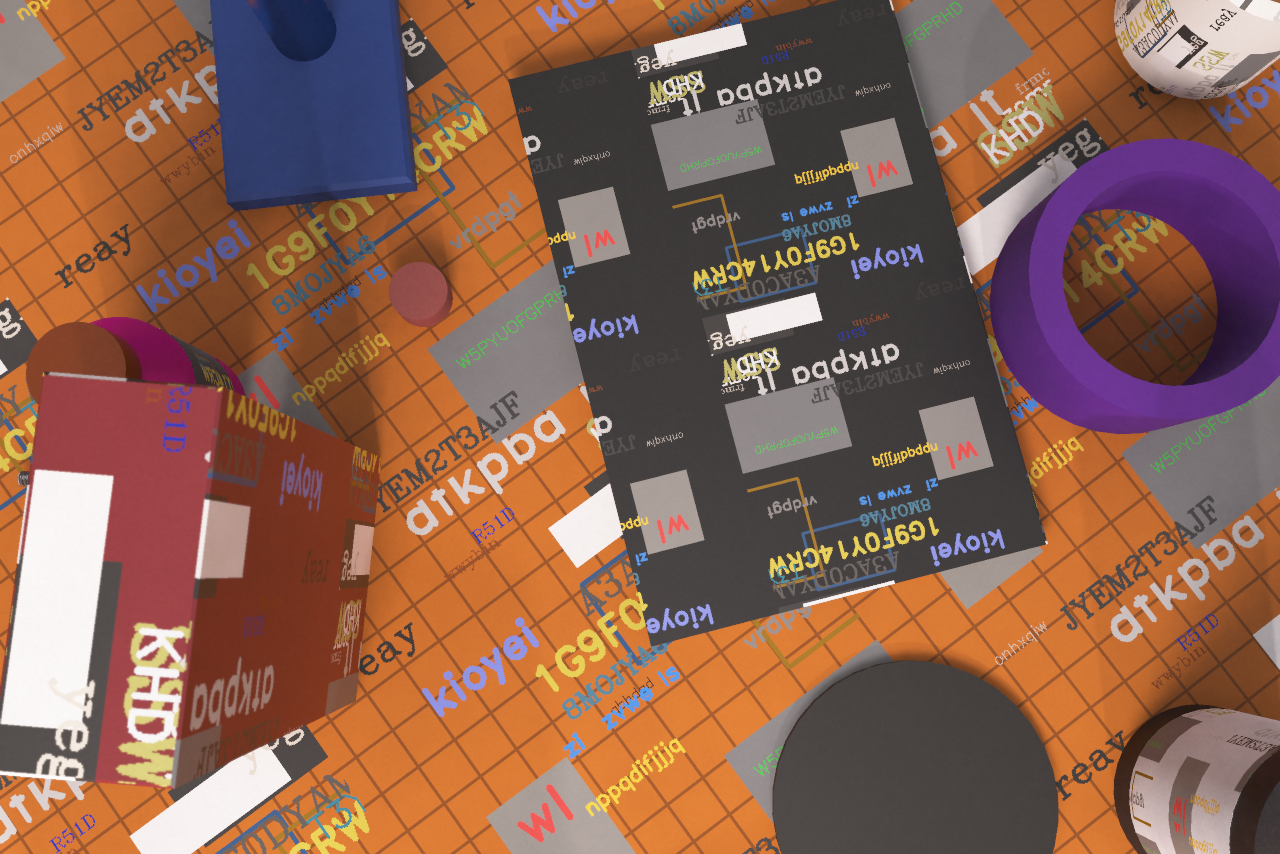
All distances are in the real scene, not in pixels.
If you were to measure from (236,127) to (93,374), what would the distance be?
0.136m

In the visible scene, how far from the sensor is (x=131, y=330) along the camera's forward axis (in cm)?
40.7

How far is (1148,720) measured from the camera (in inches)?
18.59

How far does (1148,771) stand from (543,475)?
0.239m

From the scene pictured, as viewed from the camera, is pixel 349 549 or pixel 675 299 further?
pixel 675 299

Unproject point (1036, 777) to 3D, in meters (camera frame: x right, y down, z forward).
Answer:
(0.145, 0.128, 0.466)

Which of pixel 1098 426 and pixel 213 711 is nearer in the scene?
pixel 213 711

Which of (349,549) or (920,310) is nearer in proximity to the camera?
(349,549)

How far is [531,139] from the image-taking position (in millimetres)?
483

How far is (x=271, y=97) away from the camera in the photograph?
18.90 inches

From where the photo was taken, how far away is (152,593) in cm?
28.6

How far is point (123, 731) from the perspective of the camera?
0.927 ft

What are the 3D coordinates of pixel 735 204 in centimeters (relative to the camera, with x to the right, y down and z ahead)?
(3.6, -8.4, 48.1)

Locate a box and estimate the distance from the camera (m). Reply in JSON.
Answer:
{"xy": [179, 582], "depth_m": 0.286}

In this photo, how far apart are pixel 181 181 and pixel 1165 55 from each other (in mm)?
374

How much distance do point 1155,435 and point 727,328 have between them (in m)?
0.168

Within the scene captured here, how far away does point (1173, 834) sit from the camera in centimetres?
41.9

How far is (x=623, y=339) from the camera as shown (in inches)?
18.69
